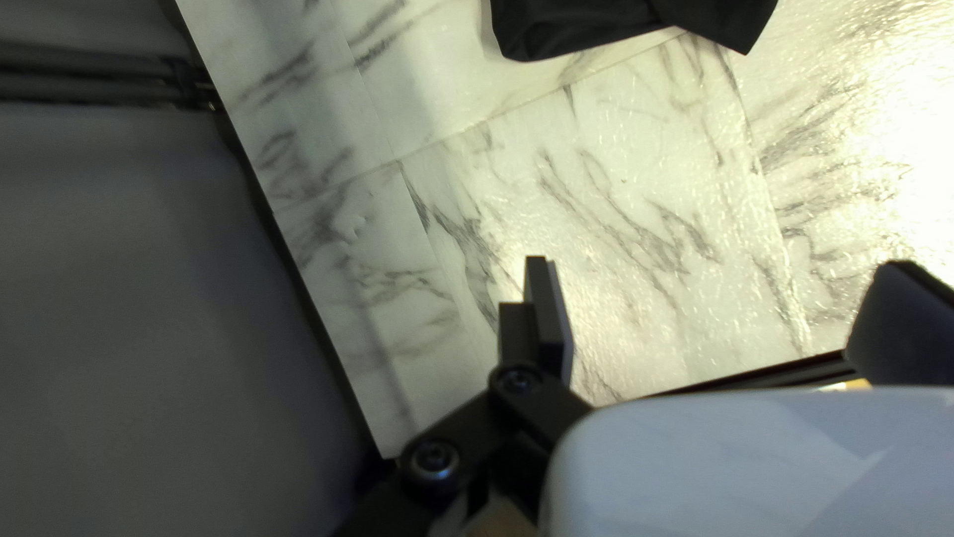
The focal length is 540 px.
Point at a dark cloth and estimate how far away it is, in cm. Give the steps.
Pixel: (544, 29)
Endpoints: (494, 30), (761, 30)
Span in the image = 761 − 494 = 267 px
True span ≈ 21.1 cm
Distance = focal length × true span / span in the image = 540 × 21.1 / 267 = 42.7 cm
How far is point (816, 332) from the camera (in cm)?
47.9
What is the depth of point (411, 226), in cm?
54.6
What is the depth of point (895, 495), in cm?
6.3
